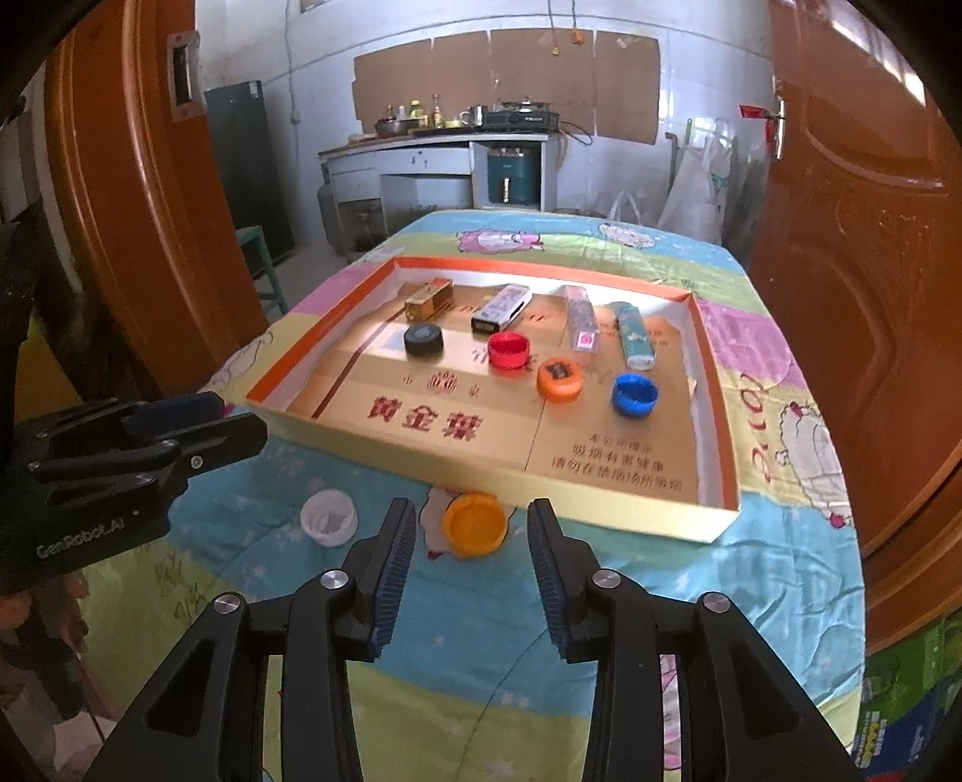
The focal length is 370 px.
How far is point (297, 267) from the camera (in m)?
2.201
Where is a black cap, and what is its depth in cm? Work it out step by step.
Position in the image: (422, 340)
Opposite edges: (404, 342), (442, 336)
Size in pixels = sqrt((442 - 404)^2 + (342 - 336)^2) = 38 px
Physical size ≈ 2.9 cm
Depth = focal length * physical size / size in pixels = 370 * 2.9 / 38 = 28.2 cm
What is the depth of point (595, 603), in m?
0.072
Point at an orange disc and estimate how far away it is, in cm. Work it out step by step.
Position in the image: (559, 376)
Opposite edges: (536, 379), (582, 379)
Size in pixels = 582 - 536 = 46 px
Physical size ≈ 3.0 cm
Depth = focal length * physical size / size in pixels = 370 * 3.0 / 46 = 24.1 cm
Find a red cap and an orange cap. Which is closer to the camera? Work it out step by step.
Red cap: pixel (509, 349), depth ≈ 26.7 cm
Orange cap: pixel (475, 522), depth ≈ 17.6 cm
Compare the depths: 17.6 < 26.7
Answer: orange cap
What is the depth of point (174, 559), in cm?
16.3
